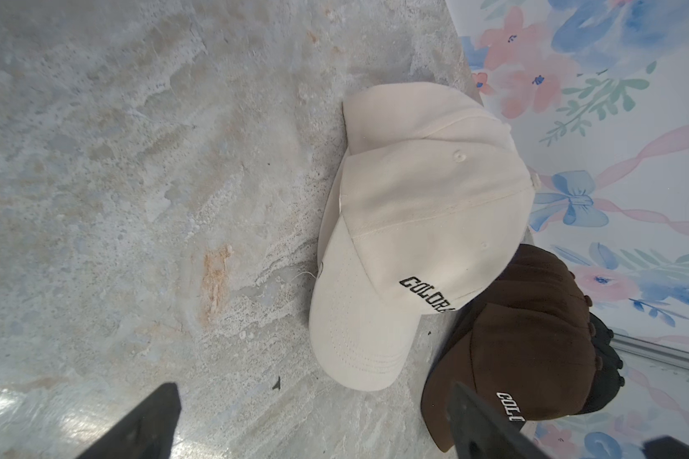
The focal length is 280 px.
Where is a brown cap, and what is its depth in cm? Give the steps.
Pixel: (522, 353)
Edge pixels: (440, 360), (589, 317)
Size in pixels = √((589 - 440)² + (360 - 317)²) = 155 px
True size ≈ 20.6 cm
Depth = focal length × true size / size in pixels = 280 × 20.6 / 155 = 37.2 cm
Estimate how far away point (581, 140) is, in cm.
41.1
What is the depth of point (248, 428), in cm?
23.5
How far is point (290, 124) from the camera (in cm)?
23.1
